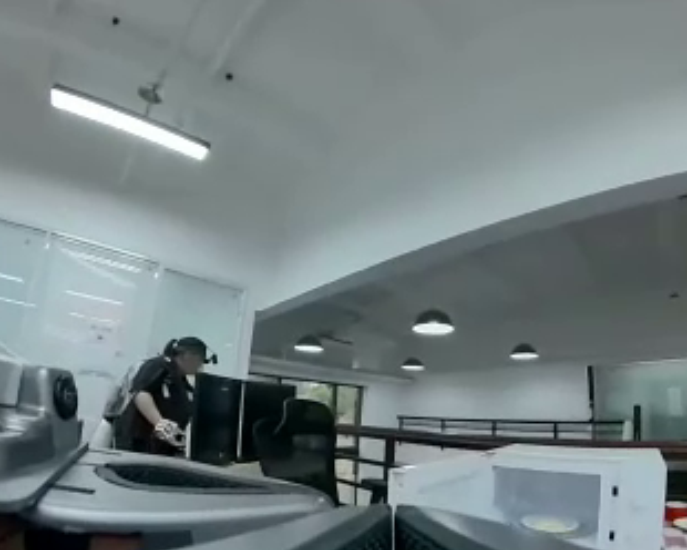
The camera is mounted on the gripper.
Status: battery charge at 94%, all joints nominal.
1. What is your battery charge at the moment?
My battery charge is at 94%.
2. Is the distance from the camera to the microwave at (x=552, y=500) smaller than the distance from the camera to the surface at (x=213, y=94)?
yep
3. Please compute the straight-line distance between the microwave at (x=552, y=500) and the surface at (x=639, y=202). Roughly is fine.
1.5 m
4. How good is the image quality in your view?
The image is somewhat soft and grainy, with muted colours.
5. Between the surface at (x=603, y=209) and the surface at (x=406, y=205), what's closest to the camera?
the surface at (x=603, y=209)
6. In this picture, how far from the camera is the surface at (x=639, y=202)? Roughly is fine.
1.3 m
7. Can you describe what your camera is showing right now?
I see an indoor space with white walls and ceiling, a person in a dark cap and dark top leaning over near black monitors, an office chair, a white microwave, hanging lamps, and grey and black equipment in the foreground.
